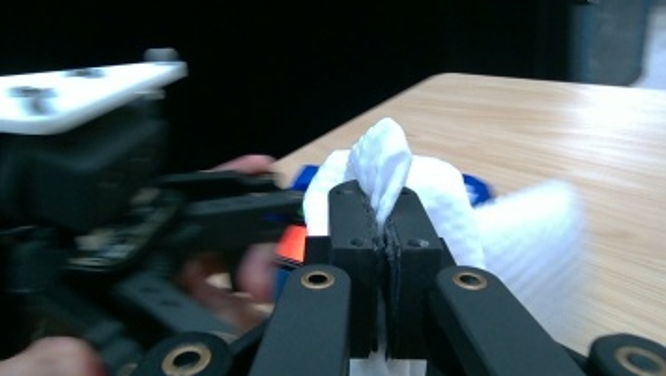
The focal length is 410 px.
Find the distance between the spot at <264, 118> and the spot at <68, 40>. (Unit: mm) About 459 mm.
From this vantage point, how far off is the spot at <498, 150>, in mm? About 416 mm.
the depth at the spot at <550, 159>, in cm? About 37.6 cm.
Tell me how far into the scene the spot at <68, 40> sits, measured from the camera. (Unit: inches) About 29.6 in.
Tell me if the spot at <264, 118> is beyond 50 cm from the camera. Yes.
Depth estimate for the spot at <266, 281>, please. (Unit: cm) About 17.2 cm.
